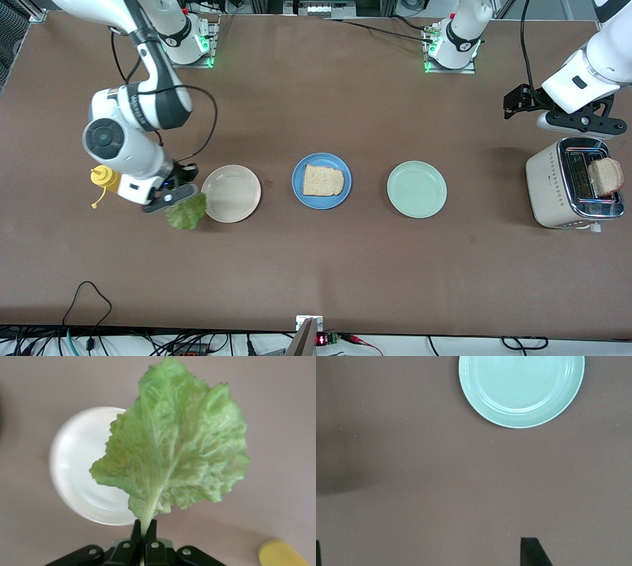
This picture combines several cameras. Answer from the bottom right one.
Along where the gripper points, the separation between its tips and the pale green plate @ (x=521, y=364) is 39 centimeters.
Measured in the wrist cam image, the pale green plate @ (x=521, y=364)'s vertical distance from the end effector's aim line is 12 centimeters up.
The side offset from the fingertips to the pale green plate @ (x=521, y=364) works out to 14 centimeters right.
